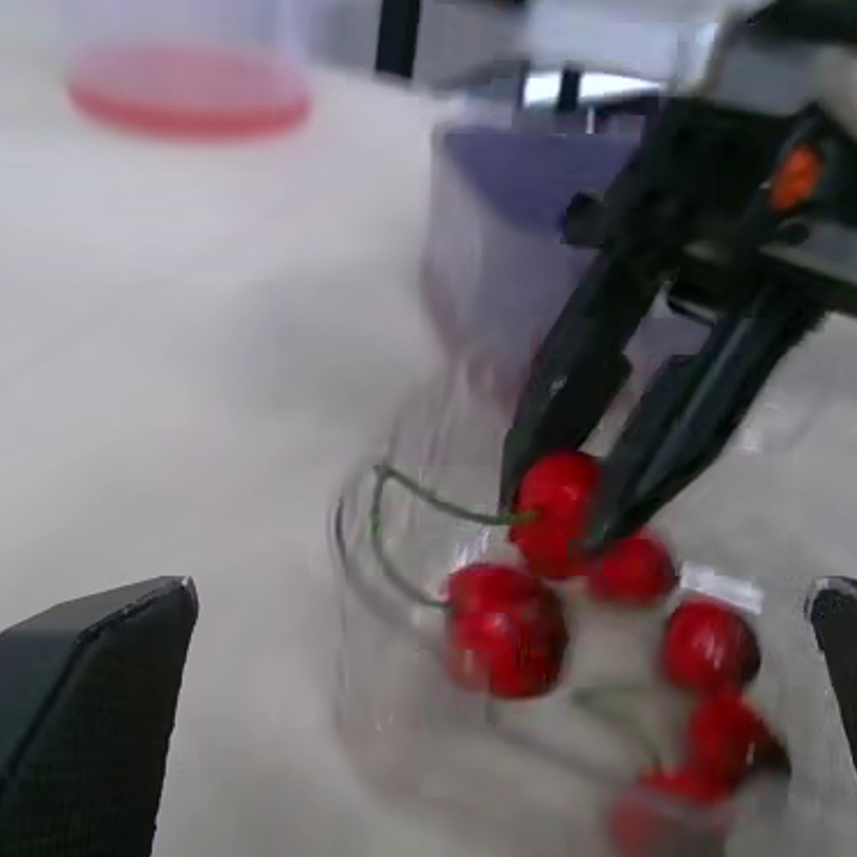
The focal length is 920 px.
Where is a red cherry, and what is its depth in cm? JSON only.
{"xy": [708, 648], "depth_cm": 27.2}
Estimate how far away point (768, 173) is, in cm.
19.3
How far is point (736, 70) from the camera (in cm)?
18.9
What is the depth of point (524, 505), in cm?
22.9
